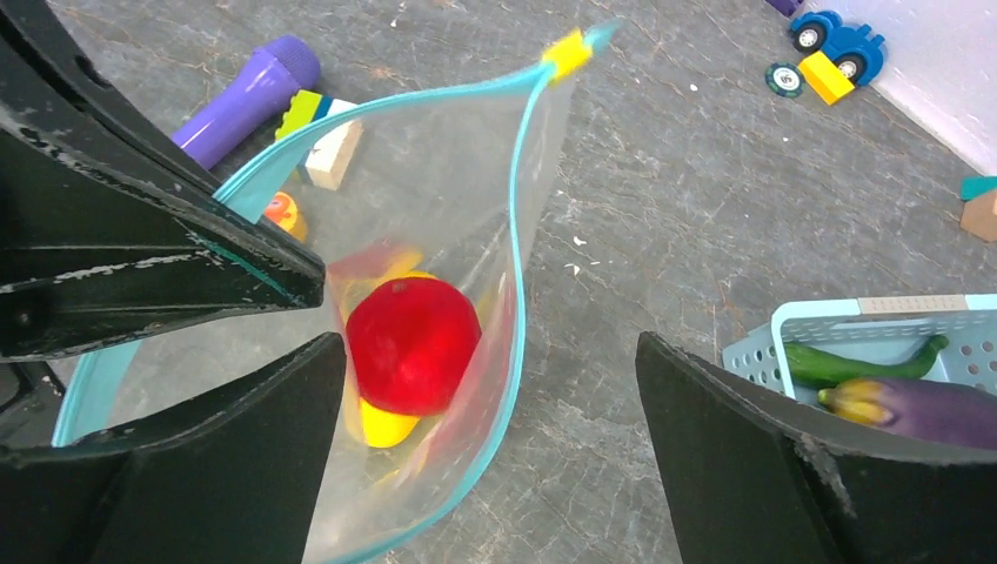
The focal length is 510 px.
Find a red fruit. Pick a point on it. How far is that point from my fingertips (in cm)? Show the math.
Where the fingertips would meet: at (490, 340), depth ≈ 15.0 cm
Red fruit: at (413, 328), depth ≈ 25.3 cm
Forward = object depth − fingertip depth = 25.3 − 15.0 = 10.3 cm
Right of the fingertips ≈ -4.0 cm
Down from the fingertips ≈ 0.6 cm
Distance = √(forward² + right² + down²) = √(10.3² + (-4.0)² + 0.6²) = 11.1 cm
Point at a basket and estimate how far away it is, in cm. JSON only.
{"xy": [874, 329], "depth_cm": 37.0}
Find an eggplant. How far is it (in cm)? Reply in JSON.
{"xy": [943, 411], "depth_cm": 32.8}
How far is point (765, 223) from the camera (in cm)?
44.2
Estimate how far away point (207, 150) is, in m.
0.386
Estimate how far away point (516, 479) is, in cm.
35.6
